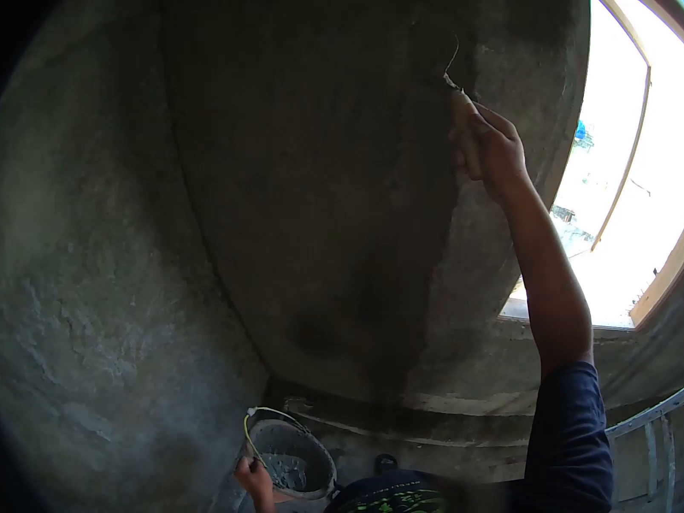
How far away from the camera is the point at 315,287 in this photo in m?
0.808

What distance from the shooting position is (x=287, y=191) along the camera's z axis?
62.6 centimetres

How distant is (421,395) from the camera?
3.734 feet

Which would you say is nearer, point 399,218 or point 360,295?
point 399,218

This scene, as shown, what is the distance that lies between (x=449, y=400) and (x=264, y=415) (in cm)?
109.3

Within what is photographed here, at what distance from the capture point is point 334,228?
0.655m

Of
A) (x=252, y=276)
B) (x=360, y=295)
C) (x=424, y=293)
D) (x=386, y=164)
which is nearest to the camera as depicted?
(x=386, y=164)

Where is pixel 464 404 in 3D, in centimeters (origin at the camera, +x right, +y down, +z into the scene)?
(63.8, 79.4, 113.2)

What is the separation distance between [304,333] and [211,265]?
44.0 cm

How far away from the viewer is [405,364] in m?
0.962

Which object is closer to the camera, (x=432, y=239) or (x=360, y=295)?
(x=432, y=239)

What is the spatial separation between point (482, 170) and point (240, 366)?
127.2 centimetres

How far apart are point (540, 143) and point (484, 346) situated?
692 millimetres

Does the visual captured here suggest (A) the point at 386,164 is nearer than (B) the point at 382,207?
Yes

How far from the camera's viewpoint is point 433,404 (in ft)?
3.945

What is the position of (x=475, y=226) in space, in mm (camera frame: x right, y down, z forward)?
(299, -69, 539)

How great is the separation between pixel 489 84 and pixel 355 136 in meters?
0.283

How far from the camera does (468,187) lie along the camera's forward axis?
0.490 meters

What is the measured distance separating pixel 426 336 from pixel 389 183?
535 mm

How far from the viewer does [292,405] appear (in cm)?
129.5

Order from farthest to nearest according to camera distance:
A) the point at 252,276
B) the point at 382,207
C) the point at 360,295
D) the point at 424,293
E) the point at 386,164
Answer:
the point at 252,276 > the point at 360,295 > the point at 424,293 > the point at 382,207 > the point at 386,164

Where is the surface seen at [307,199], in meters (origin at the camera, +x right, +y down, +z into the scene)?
(-0.083, -0.137, 0.623)

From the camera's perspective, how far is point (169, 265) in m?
0.682
